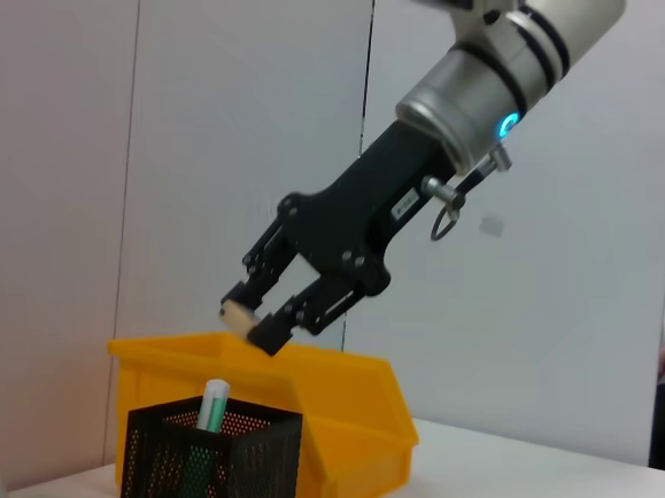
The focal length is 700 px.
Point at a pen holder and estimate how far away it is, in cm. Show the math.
Position in the image: (206, 490)
Endpoints: (124, 469), (296, 485)
Size in the image = √((296 − 124)² + (485 − 469)²) = 173 px
True size ≈ 9.6 cm
Distance = focal length × true size / size in the image = 700 × 9.6 / 173 = 38.8 cm
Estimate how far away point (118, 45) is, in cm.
62.6
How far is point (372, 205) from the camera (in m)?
0.373
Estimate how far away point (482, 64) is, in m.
0.372
